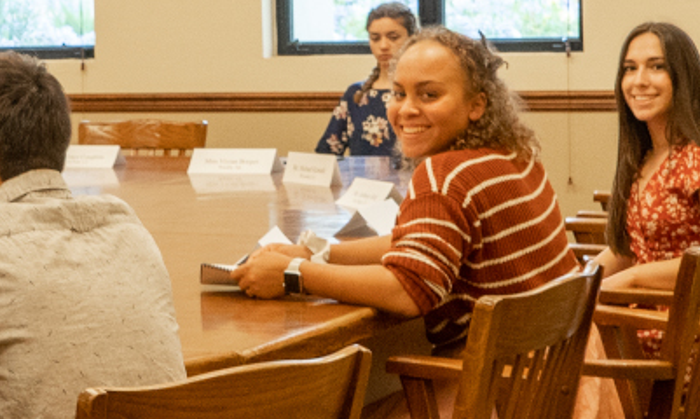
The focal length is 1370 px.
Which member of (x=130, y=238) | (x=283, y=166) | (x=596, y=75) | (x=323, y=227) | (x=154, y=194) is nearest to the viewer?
(x=130, y=238)

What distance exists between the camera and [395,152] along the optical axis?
449 cm

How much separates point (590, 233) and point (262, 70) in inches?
97.8

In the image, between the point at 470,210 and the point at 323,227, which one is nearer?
the point at 470,210

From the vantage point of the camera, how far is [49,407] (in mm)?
1442

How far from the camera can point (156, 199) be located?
3.53m

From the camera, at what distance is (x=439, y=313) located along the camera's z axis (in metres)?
2.27

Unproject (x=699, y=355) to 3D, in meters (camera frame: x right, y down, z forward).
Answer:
(0.53, 0.22, 2.09)

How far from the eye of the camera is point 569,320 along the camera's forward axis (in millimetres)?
1763

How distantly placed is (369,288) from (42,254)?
71 centimetres

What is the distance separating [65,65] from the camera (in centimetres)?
620

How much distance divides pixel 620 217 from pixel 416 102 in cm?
84

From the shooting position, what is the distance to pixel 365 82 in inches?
194

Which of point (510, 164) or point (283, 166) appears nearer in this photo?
point (510, 164)

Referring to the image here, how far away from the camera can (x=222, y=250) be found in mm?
2626

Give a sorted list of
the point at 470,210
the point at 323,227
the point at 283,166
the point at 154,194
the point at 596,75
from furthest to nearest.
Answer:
the point at 596,75
the point at 283,166
the point at 154,194
the point at 323,227
the point at 470,210

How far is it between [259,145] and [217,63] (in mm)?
408

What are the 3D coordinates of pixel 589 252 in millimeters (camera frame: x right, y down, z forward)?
(579, 103, 3329)

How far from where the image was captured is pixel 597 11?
5.29m

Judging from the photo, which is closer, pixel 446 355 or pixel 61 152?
pixel 61 152

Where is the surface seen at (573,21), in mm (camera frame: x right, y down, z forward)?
(888, -747, 5451)

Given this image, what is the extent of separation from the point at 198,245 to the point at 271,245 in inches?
18.3

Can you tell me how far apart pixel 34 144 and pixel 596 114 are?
3995 millimetres
